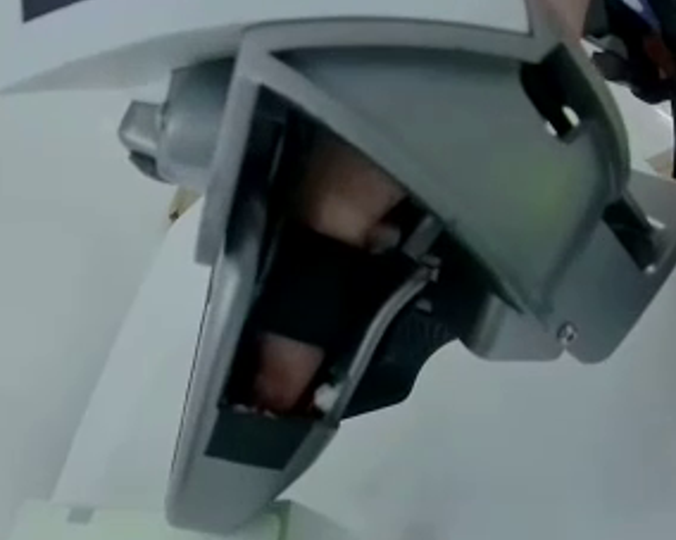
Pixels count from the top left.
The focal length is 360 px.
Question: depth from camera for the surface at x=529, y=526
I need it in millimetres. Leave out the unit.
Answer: 156

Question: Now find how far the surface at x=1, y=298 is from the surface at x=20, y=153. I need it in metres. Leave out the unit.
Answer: 0.377

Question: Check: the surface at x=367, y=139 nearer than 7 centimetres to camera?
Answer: yes

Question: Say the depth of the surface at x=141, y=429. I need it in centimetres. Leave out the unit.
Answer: 29.6

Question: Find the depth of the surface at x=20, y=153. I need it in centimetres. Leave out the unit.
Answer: 59.3

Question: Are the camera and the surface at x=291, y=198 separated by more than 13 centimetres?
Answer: no

